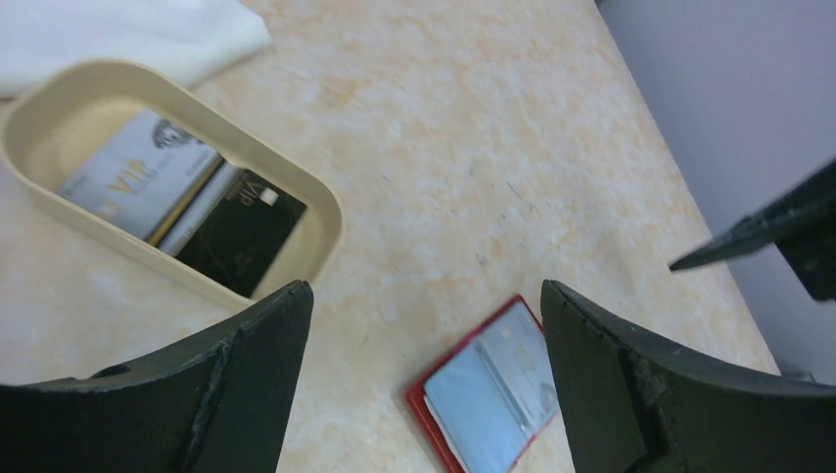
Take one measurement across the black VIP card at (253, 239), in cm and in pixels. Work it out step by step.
Real size ≈ 5.0 cm
Edges: (211, 213), (276, 254)
Apparent size = sqrt((276 - 211)^2 + (254 - 213)^2) = 77 px
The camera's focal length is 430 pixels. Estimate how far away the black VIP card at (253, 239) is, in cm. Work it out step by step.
Depth = focal length * real size / apparent size = 430 * 5.0 / 77 = 27.9 cm
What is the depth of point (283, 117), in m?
0.351
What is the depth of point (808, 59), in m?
0.577
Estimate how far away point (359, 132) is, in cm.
38.4
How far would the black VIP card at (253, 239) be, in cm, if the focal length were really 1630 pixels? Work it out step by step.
Depth = focal length * real size / apparent size = 1630 * 5.0 / 77 = 105.8 cm
